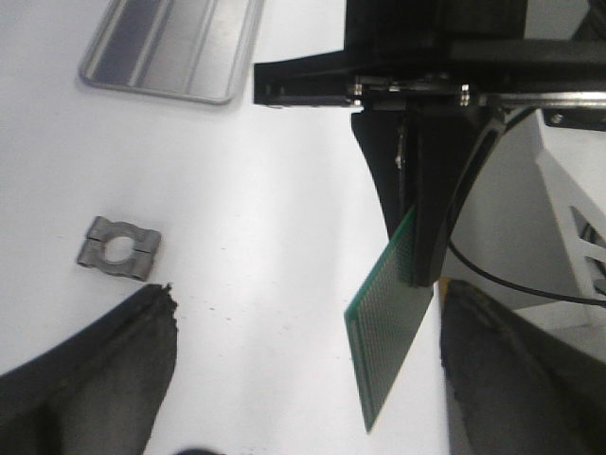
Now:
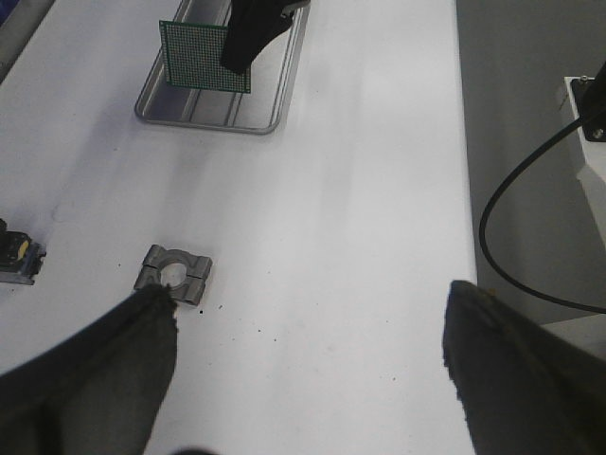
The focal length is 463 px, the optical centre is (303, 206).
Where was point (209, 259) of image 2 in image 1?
[159, 233]
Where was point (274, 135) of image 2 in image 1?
[230, 106]
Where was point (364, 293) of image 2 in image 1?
[322, 270]
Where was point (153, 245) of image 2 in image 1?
[98, 217]
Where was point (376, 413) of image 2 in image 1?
[331, 393]
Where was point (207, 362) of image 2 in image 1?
hidden
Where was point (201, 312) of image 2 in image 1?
hidden
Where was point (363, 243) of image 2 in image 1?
[322, 219]
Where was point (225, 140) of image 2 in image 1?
[179, 109]
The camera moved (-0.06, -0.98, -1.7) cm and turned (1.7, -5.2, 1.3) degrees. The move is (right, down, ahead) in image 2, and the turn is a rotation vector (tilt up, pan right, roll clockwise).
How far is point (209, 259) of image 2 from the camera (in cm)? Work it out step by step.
Match in image 1: (159, 233)
Lens distortion: small
Corrected for the turn = (159, 233) rotated by (-1.7, 5.2, -1.3) degrees = (204, 249)
Shift in y = 249 - 259 = -10 px
Pixels from centre = 249 - 206 = 43 px
Depth = (focal length × move down - pixels from centre × move ahead) / shift = (463 × (-0.98) - 43 × (-1.7)) / (-10) = (-453.74 - (-73.1)) / (-10) = -380.64 / (-10) = 38.1 cm
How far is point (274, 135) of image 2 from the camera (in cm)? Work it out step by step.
Match in image 1: (230, 106)
Lens distortion: small
Corrected for the turn = (230, 106) rotated by (-1.7, 5.2, -1.3) degrees = (271, 122)
Shift in y = 122 - 135 = -13 px
Pixels from centre = 122 - 206 = -84 px
Depth = (focal length × move down - pixels from centre × move ahead) / shift = (463 × (-0.98) - (-84) × (-1.7)) / (-13) = (-453.74 - 142.8) / (-13) = -596.54 / (-13) = 45.9 cm
